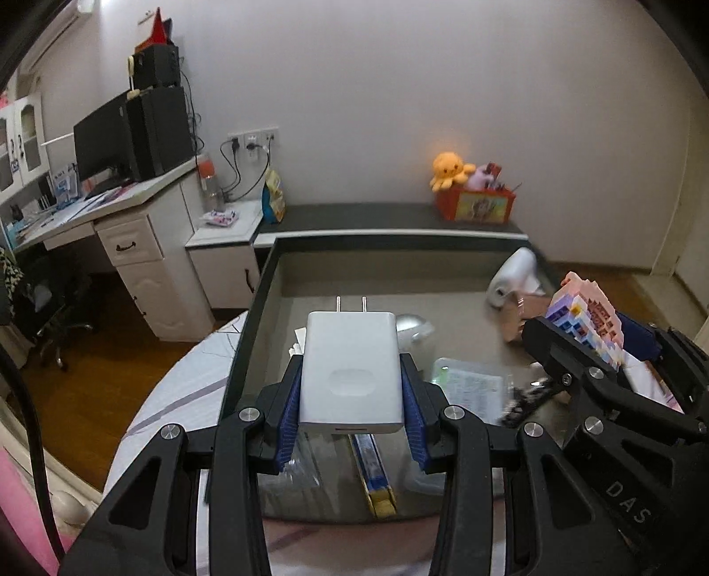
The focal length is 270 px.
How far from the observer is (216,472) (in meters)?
0.048

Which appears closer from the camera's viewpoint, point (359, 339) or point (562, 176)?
point (359, 339)

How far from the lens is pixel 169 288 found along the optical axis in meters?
0.882

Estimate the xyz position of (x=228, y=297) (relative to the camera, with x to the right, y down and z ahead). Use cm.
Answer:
(-52.0, 2.7, 110.7)

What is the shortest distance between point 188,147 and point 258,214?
0.460 m

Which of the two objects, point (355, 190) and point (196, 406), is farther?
point (355, 190)

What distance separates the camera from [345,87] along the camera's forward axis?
0.891 meters

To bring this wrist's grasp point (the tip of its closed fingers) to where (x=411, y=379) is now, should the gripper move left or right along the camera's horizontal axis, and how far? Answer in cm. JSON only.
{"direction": "right", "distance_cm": 2.2}

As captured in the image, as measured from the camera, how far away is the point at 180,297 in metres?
0.913

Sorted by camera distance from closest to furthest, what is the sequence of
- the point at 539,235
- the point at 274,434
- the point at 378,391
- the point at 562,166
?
the point at 274,434
the point at 378,391
the point at 562,166
the point at 539,235

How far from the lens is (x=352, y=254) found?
0.261 m

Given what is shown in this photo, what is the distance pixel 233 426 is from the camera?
65 mm

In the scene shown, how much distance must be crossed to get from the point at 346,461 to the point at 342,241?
0.189m

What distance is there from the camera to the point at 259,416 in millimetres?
71

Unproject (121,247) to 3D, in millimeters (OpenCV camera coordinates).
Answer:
(-830, -161, 732)

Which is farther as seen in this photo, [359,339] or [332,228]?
[332,228]

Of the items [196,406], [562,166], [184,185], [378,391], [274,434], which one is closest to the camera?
[274,434]

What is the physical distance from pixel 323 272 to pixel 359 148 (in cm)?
100.4

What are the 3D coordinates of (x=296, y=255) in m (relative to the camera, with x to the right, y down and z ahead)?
(-0.049, -0.035, 0.258)

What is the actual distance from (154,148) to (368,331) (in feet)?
3.618

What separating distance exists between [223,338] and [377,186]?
1.116 m

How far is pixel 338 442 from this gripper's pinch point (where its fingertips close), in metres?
0.066

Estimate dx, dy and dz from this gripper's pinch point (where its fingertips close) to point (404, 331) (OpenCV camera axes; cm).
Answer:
(3.6, -0.9, 4.2)

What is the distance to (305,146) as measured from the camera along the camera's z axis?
1.054 meters

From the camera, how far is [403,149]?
3.510 ft

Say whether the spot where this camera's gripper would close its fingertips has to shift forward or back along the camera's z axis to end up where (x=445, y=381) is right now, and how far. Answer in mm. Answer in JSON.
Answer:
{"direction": "forward", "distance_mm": 23}

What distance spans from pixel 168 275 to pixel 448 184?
44.57 inches
